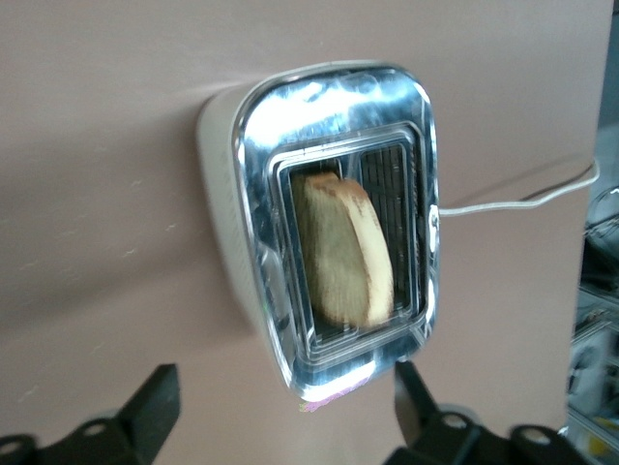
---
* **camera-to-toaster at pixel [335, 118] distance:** 9.2 inches
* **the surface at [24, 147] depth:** 12.6 inches
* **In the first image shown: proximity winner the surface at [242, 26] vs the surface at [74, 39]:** the surface at [74, 39]
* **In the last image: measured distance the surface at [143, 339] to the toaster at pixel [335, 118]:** 12.8 inches
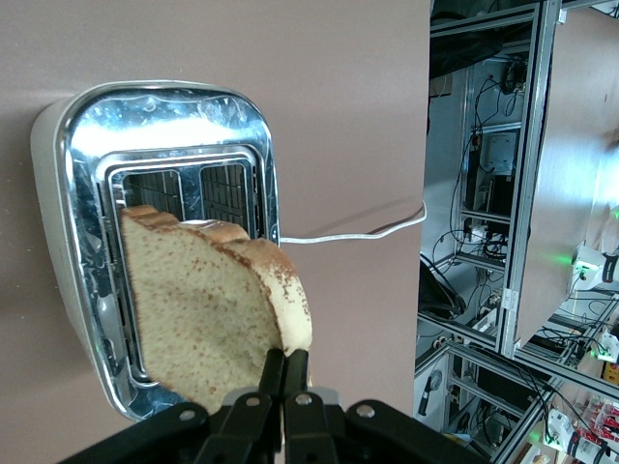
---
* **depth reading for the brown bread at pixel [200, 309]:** 7.4 inches
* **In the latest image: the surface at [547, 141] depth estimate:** 45.9 inches
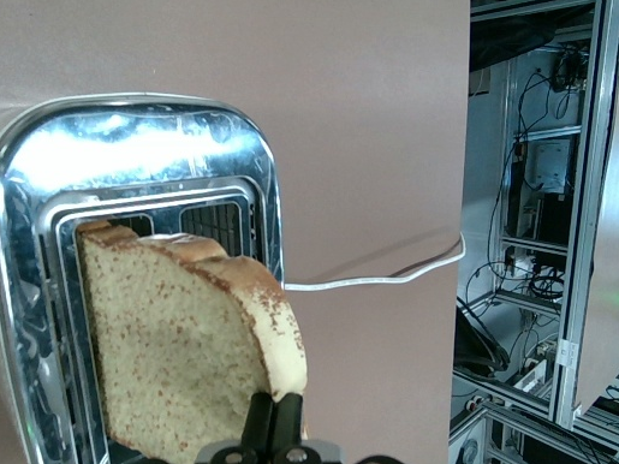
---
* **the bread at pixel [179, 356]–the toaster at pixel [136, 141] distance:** 4.0 inches
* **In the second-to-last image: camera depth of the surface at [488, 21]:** 47.4 inches
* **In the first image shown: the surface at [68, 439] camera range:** 4.0 inches
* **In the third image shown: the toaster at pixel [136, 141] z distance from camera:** 8.5 inches
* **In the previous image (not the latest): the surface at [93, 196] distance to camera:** 8.6 inches
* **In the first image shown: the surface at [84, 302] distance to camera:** 14.7 inches
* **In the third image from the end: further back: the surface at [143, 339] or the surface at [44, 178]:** the surface at [143, 339]
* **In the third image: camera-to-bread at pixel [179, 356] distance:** 7.1 inches
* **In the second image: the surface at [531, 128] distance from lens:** 44.7 inches
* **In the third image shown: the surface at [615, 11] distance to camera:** 41.3 inches
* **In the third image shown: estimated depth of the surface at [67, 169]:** 7.8 inches
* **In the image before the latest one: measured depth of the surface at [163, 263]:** 7.9 inches
